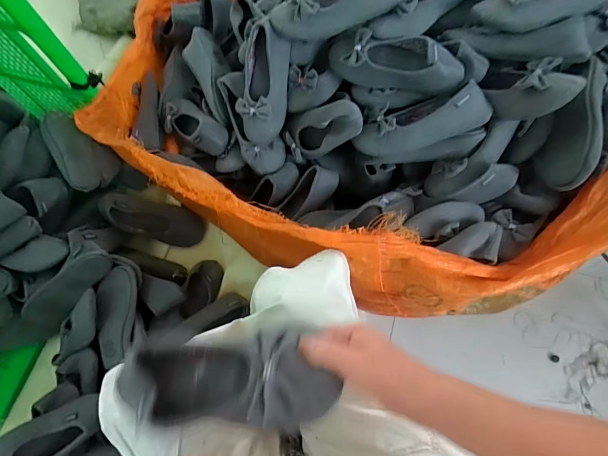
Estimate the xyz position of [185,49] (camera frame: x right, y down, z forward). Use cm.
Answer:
(-27.9, -41.8, 85.2)

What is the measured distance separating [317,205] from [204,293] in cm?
33.9

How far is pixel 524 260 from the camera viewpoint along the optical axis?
624 mm

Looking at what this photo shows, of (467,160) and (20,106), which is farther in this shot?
(20,106)

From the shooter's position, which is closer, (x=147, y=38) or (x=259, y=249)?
(x=259, y=249)

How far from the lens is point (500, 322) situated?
867mm

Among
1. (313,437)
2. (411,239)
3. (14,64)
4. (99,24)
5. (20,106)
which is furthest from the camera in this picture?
(99,24)

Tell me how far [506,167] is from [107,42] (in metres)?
1.236

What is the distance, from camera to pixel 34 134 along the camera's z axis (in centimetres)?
88.0

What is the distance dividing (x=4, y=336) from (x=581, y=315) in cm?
136.8

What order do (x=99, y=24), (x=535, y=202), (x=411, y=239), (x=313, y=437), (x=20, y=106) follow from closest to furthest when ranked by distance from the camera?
(x=313, y=437), (x=411, y=239), (x=535, y=202), (x=20, y=106), (x=99, y=24)

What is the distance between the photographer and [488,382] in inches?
33.61

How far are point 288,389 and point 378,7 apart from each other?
2.142ft

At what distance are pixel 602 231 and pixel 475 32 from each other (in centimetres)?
41.5

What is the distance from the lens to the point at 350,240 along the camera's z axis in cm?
55.8

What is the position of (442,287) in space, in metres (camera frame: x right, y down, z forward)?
(0.220, 0.094, 0.575)

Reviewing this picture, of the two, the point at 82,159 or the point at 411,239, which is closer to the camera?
the point at 411,239

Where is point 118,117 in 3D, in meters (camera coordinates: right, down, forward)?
(-0.465, -0.278, 0.911)

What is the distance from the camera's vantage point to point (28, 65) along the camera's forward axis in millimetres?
787

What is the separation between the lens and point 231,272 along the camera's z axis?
2.959 feet

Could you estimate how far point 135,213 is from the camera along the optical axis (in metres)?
0.862

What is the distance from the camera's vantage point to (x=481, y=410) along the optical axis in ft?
0.977

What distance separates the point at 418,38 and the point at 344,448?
66.2cm
